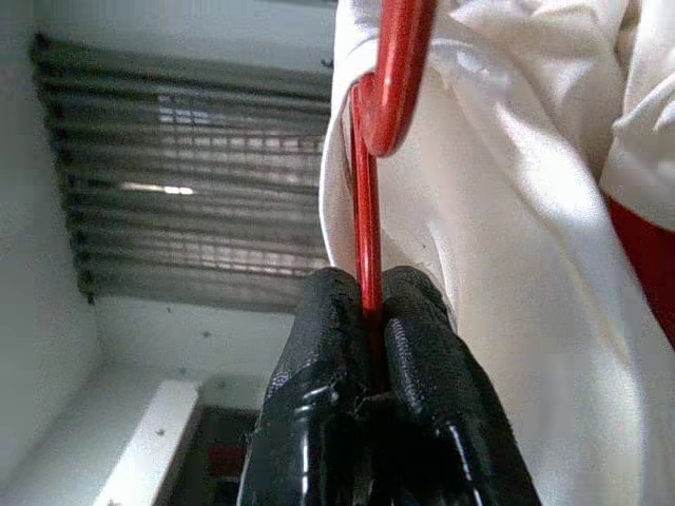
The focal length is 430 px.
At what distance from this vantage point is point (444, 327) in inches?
2.74

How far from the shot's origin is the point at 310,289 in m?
0.078

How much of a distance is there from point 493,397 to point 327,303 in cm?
2.9

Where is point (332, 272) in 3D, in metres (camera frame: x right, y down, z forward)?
(0.000, 0.005, 0.081)

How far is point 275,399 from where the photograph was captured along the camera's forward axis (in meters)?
0.061

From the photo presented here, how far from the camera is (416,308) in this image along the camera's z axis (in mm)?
73

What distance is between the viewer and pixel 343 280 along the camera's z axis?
79 millimetres

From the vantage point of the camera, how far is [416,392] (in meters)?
0.060

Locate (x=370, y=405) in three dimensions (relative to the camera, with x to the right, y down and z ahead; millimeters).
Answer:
(5, 22, 60)

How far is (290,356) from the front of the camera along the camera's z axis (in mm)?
66

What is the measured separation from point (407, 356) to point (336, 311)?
0.014 metres

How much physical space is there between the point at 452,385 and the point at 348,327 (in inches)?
0.71

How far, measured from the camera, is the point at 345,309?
0.072 m

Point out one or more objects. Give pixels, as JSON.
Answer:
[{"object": "red hanger", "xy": [381, 95]}]
